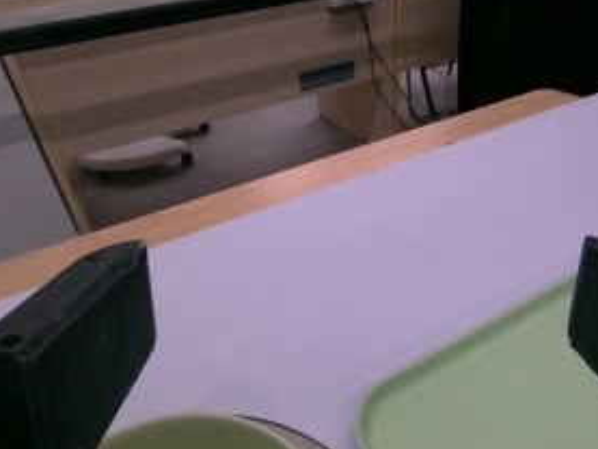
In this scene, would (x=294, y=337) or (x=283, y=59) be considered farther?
(x=283, y=59)

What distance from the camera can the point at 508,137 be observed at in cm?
52.8

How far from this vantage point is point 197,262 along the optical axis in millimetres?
388

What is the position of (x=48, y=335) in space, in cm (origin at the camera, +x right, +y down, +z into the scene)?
(-3.4, 1.5, 6.4)

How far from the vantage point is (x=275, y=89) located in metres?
1.467

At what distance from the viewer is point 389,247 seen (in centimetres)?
38.1

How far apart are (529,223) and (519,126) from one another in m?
0.211

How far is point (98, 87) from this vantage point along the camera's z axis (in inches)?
48.49

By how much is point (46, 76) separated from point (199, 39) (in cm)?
39.6

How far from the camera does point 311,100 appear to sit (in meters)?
2.330

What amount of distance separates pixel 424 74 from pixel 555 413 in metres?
1.840

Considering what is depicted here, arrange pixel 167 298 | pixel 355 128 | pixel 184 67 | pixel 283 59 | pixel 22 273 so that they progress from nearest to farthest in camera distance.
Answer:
pixel 167 298, pixel 22 273, pixel 184 67, pixel 283 59, pixel 355 128

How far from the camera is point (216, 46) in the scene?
1320mm

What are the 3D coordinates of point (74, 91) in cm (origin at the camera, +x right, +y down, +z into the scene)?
(-57.2, -33.9, 121.1)

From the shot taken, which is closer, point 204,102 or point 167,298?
point 167,298

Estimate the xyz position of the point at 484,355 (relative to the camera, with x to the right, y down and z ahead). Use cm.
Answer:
(11.3, 7.9, 27.9)

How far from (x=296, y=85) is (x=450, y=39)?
0.603 m

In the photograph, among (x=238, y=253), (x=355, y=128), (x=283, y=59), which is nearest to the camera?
(x=238, y=253)

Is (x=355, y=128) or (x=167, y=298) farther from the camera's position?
(x=355, y=128)

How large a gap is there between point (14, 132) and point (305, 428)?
1.206 metres

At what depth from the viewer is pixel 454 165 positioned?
1.592ft

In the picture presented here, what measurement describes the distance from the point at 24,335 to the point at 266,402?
226 millimetres

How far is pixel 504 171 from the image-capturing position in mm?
465
